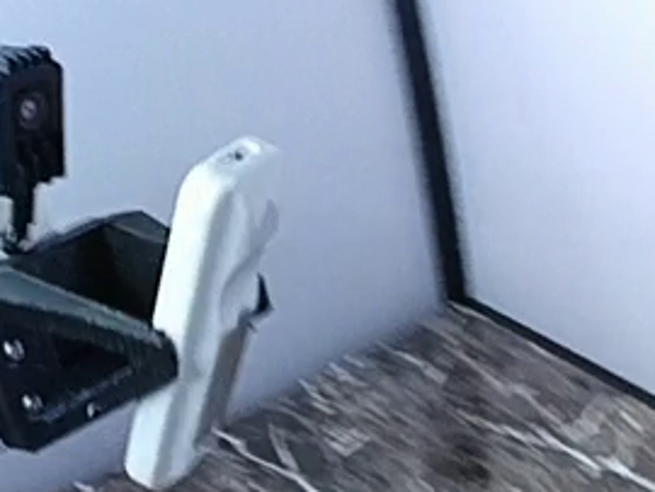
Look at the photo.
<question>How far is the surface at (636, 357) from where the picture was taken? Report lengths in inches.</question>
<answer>32.6 inches</answer>
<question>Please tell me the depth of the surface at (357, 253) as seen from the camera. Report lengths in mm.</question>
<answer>1029 millimeters</answer>
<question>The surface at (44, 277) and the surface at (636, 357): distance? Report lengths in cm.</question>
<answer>68.7 centimeters</answer>
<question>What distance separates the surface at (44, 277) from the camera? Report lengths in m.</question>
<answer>0.305 meters</answer>
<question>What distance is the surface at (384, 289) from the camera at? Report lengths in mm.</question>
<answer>1064 millimeters</answer>
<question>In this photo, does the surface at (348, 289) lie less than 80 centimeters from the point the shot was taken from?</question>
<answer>No</answer>
